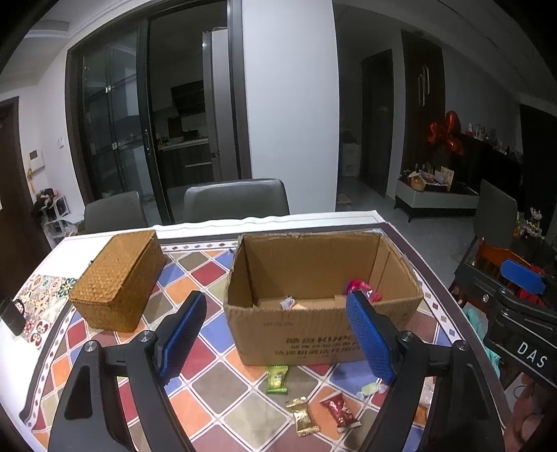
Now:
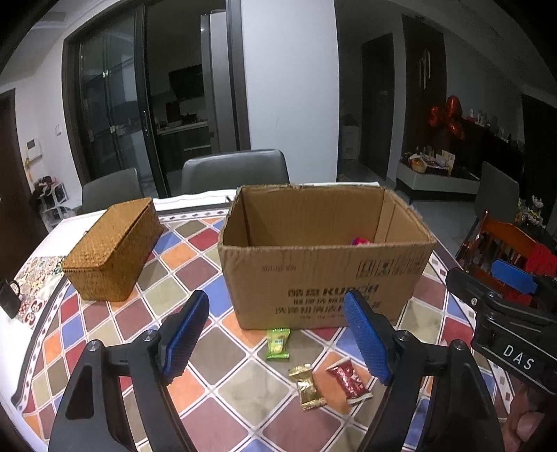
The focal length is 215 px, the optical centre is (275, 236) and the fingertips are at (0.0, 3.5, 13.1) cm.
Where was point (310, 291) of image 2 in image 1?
[305, 339]
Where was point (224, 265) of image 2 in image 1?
[229, 319]
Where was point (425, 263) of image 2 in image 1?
[414, 309]
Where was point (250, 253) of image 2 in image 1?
[253, 313]
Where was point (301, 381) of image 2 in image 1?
[297, 412]
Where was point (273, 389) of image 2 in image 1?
[272, 418]
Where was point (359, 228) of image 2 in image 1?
[355, 270]
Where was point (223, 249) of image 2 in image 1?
[228, 308]
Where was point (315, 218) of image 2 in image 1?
[313, 263]
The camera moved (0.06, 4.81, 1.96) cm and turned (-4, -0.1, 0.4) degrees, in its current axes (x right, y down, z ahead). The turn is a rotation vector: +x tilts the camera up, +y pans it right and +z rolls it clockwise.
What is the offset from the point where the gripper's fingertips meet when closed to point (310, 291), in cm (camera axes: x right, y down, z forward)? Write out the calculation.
In image 1: (305, 339)
Lens distortion: too large to triangulate
Depth by eye ≈ 22.0 cm
Right of the camera ≈ 3.6 cm
Down from the camera ≈ 5.8 cm
Offset = (right, down, depth) − fingertips = (3.6, 5.8, 22.0) − (0.0, 3.5, 13.1) = (3.6, 2.3, 8.9) cm
If I closed now, would that point be between the fingertips? no
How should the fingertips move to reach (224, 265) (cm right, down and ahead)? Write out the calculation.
In image 1: (229, 319)
Lens distortion: too large to triangulate
Depth by eye ≈ 20.3 cm
Right of the camera ≈ -5.0 cm
Down from the camera ≈ 2.9 cm
Offset = (right, down, depth) − fingertips = (-5.0, 2.9, 20.3) − (0.0, 3.5, 13.1) = (-5.0, -0.6, 7.2) cm
If I closed now, would that point be between the fingertips? no
